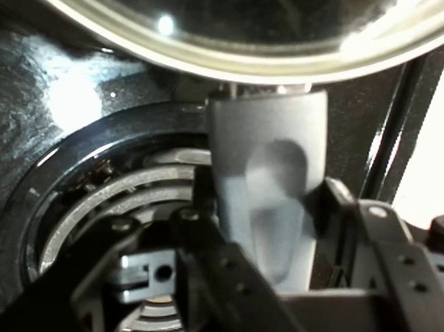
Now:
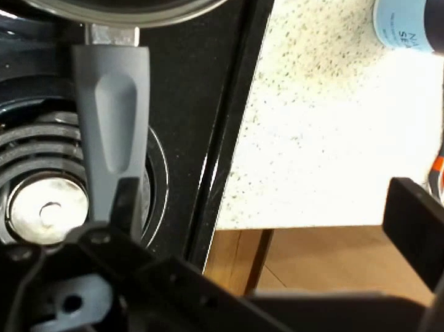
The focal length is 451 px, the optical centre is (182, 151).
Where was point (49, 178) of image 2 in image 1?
hidden
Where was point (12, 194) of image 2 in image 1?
hidden
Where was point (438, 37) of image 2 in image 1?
out of view
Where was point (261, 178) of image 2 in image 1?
[421, 194]
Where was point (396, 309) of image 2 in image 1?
on the gripper
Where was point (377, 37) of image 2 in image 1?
out of view
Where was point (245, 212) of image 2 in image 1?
hidden
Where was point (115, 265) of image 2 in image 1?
on the gripper
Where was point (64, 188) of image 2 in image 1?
hidden
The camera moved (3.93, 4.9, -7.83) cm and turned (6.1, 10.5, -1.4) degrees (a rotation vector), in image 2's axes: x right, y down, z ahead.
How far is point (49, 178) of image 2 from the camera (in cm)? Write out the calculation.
Match in image 1: hidden, so can't triangulate
Estimated depth ≈ 31.2 cm
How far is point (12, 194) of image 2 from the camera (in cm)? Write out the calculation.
Match in image 1: hidden, so can't triangulate
Estimated depth ≈ 30.5 cm
